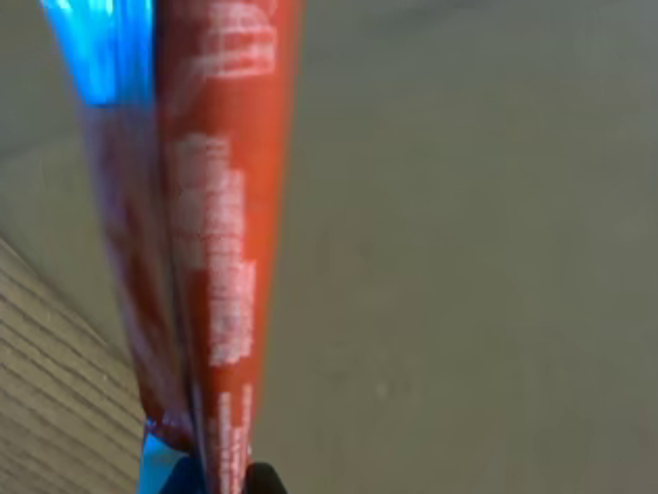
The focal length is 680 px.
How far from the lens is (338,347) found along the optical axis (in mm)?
321

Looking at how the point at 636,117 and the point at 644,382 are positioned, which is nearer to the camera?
the point at 636,117

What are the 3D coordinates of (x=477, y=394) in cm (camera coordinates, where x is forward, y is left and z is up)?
(34.5, -7.1, -7.3)

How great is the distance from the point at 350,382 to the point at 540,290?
0.106m

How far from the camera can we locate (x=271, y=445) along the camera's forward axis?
39.9cm

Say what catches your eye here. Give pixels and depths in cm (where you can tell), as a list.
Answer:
- thin red foil packet (221,146)
- brown cardboard wall (615,188): 24.2 cm

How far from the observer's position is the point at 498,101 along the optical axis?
0.217 m

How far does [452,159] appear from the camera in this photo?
9.24 inches

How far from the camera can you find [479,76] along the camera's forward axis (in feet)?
0.692

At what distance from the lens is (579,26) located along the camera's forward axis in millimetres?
198

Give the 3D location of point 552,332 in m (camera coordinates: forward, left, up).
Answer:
(0.303, -0.094, -0.036)

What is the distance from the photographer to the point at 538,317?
29.7 centimetres

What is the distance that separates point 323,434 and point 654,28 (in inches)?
10.51

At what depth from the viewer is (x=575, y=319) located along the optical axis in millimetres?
296

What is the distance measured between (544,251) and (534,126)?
0.197 feet

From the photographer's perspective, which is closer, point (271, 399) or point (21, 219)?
point (21, 219)

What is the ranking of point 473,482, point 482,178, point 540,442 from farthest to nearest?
point 473,482 > point 540,442 > point 482,178

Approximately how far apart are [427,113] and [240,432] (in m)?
0.160
